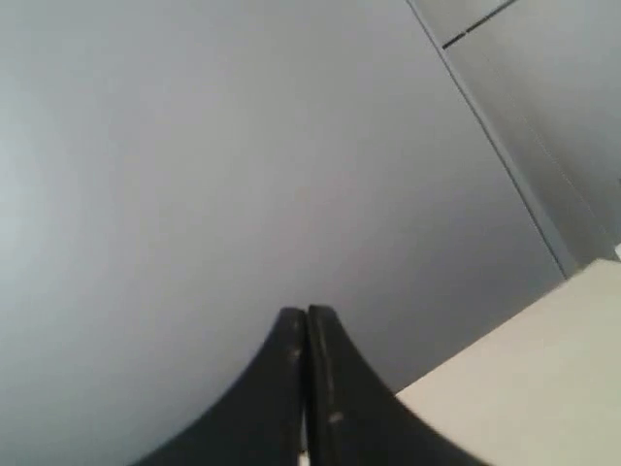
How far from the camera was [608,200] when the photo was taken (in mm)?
908

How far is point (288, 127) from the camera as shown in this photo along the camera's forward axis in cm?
88.7

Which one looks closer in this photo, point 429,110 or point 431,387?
point 431,387

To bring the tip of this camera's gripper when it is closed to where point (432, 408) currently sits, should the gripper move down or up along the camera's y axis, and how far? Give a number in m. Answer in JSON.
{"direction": "down", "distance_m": 0.215}

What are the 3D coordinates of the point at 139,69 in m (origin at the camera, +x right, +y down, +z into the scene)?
(-0.301, -0.255, 0.853)

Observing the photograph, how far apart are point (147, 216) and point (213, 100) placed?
241mm

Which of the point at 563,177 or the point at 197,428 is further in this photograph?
the point at 563,177

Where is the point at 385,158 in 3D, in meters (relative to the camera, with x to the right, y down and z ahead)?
(0.146, -0.104, 0.914)

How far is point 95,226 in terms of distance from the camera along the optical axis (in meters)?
0.851

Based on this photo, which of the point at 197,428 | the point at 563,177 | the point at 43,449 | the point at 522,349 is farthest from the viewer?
the point at 563,177

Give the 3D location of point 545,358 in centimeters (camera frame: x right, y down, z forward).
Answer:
(28.1, 17.3, 57.4)

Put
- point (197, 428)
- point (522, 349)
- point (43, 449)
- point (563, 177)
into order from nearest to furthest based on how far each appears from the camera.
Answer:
point (197, 428) → point (522, 349) → point (43, 449) → point (563, 177)

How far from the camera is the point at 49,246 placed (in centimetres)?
84.4

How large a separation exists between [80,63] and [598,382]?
89.0cm

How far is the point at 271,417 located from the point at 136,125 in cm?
86.1

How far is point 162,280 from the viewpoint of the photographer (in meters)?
0.871

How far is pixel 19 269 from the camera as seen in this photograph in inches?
33.04

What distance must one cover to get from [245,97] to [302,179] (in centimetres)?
18.2

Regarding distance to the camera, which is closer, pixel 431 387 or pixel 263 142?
pixel 431 387

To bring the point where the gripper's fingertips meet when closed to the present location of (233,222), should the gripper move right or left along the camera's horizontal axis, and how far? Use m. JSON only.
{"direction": "left", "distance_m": 0.140}

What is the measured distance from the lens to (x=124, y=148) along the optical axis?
0.853 metres

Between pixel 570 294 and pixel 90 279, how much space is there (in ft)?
2.531

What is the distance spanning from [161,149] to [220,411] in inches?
33.06

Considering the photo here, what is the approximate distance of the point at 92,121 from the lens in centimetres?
84.5

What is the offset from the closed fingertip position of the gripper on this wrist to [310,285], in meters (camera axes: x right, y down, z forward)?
(0.004, 0.107, 0.792)

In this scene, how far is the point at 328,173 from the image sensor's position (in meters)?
0.900

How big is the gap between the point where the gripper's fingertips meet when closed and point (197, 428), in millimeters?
54
